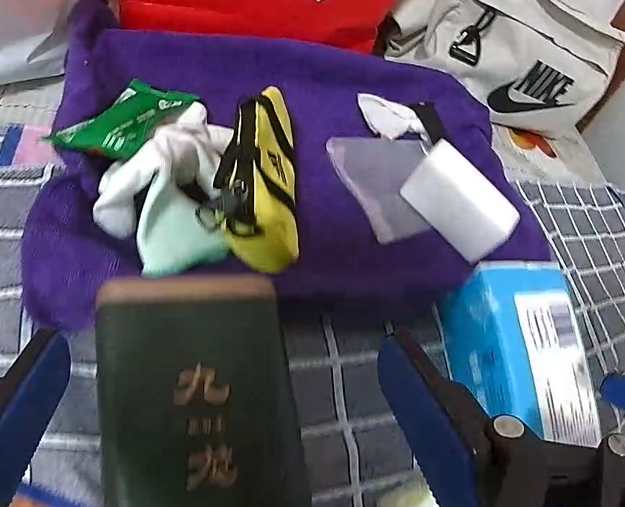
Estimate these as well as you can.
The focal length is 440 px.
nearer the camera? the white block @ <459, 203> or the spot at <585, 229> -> the white block @ <459, 203>
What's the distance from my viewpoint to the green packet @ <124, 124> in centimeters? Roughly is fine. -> ~23 centimeters
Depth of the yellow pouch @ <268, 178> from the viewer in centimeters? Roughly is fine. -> ~23 centimeters
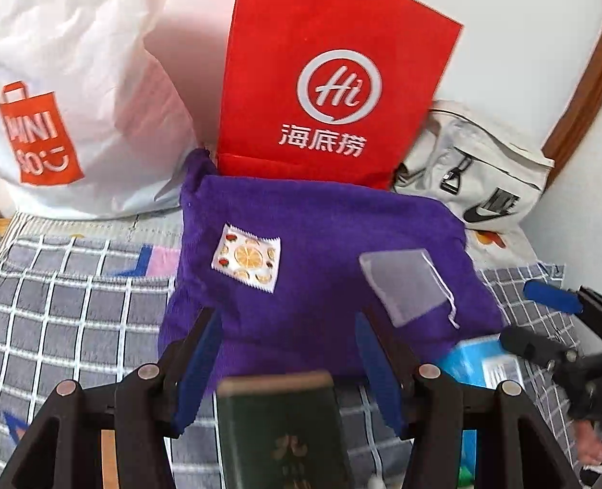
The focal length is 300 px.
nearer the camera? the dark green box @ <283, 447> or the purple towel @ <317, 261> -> the dark green box
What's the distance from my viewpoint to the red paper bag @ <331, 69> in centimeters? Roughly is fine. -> ~24 centimeters
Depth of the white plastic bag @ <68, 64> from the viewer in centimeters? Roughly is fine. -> ~12 centimeters
